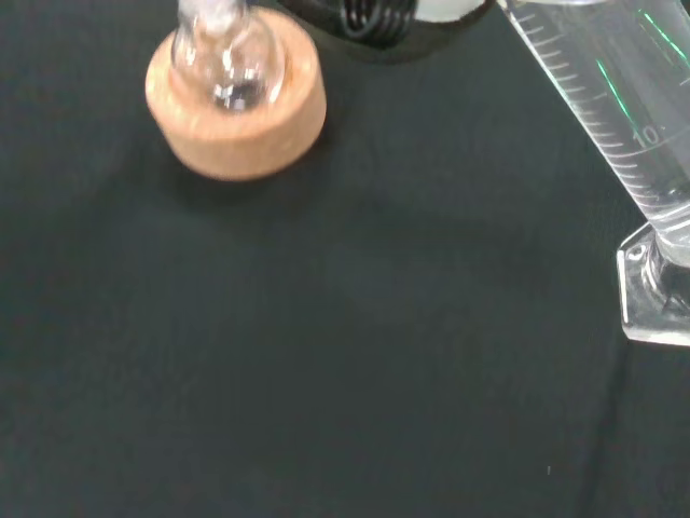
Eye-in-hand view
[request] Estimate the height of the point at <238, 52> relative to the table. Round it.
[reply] About 2 inches.
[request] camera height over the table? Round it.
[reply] About 10 inches.
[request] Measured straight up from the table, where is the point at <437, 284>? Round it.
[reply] About 0 inches.
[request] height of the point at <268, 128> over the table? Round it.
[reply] About 1 inch.
